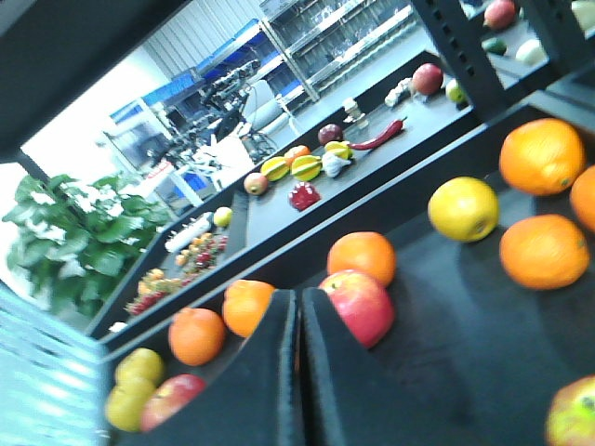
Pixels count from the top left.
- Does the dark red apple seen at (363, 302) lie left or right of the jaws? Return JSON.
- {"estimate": "right"}
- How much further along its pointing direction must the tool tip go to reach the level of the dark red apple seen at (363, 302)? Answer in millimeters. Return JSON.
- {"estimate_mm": 358}
